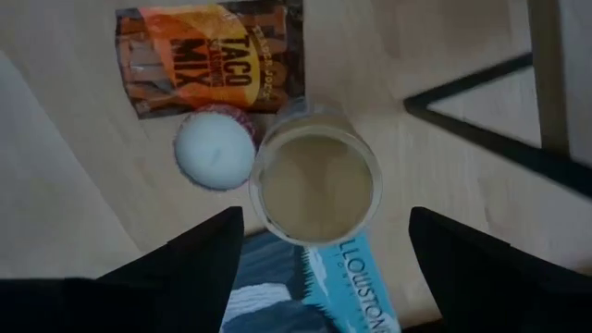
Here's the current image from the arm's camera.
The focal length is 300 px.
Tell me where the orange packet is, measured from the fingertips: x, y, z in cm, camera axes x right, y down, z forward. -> -7.3, -9.5, 9.8
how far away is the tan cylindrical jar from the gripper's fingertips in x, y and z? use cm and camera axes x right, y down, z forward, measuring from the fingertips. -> -0.2, -1.1, 2.4
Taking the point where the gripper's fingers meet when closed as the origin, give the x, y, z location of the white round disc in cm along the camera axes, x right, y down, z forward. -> -6.8, -3.2, 9.8
